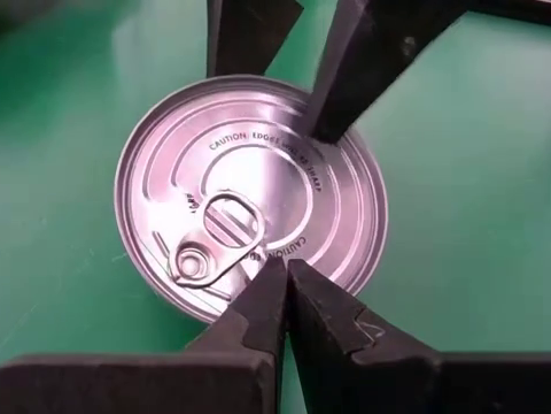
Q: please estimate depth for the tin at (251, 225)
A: around 110 mm
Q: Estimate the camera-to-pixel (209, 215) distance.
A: around 107 mm
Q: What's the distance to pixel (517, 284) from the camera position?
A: around 150 mm
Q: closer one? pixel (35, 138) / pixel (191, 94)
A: pixel (191, 94)
